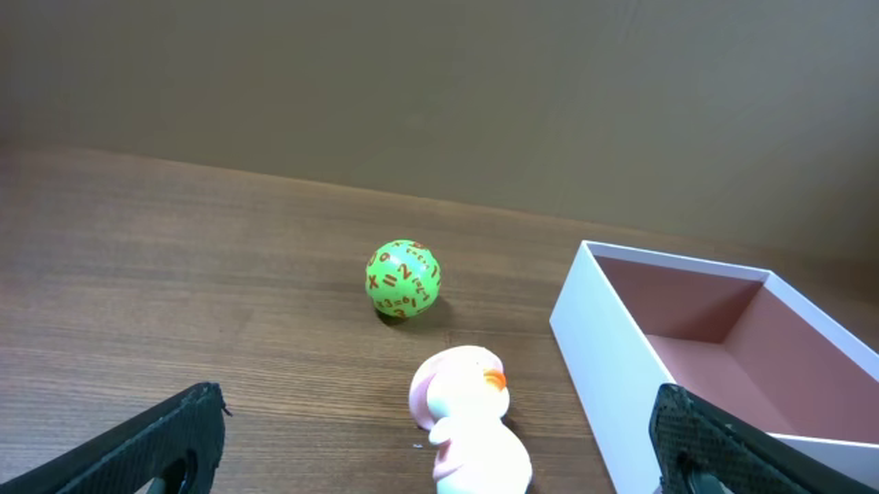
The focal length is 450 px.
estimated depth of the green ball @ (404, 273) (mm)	352
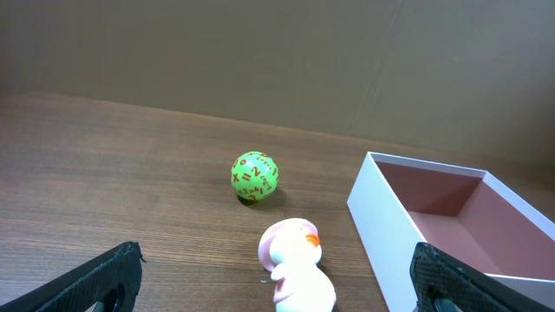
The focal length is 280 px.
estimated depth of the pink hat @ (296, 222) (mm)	296
